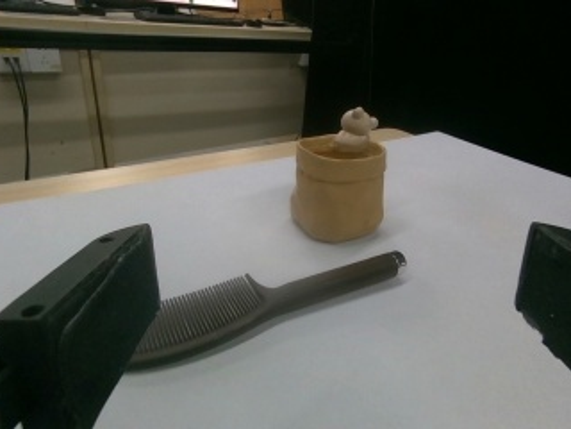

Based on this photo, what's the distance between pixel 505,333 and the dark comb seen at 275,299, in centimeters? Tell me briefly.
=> ~16.0 centimetres
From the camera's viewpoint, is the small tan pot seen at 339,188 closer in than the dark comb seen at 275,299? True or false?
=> False
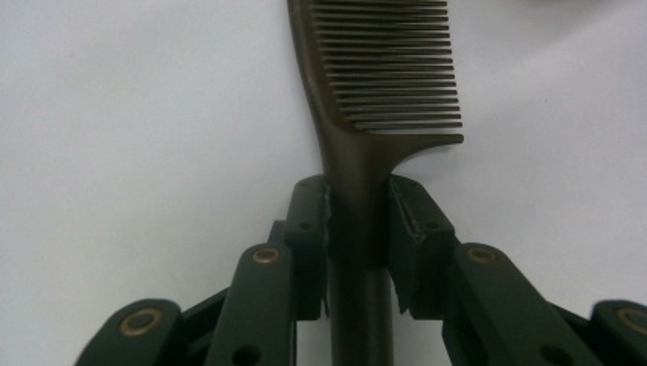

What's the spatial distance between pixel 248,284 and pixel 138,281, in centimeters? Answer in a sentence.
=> It comes to 6.9 centimetres.
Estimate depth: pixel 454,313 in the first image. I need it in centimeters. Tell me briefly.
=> Approximately 27.3 centimetres.
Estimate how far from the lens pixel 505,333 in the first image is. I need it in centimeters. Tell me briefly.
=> Depth: 26.0 centimetres.
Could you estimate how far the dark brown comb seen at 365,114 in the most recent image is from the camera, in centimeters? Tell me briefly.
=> Approximately 9.1 centimetres.
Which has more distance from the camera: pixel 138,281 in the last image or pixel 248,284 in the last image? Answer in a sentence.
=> Pixel 138,281 in the last image is the farther one.
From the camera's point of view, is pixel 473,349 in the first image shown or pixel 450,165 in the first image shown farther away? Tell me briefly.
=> Pixel 450,165 in the first image shown, by depth.
